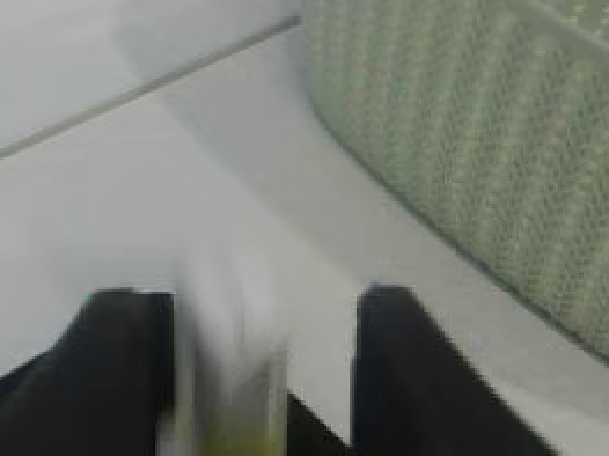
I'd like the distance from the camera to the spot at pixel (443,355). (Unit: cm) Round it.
10 cm or so.
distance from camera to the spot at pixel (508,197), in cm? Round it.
31 cm.
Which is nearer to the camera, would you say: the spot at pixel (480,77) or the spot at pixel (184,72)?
The spot at pixel (480,77), by the look of it.
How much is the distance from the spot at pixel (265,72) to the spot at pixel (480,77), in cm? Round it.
That's roughly 11 cm.
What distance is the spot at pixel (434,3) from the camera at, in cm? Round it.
Looks like 30 cm.
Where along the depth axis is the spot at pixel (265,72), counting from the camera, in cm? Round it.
It's roughly 39 cm from the lens.
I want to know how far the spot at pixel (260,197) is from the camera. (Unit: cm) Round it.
34 cm from the camera.
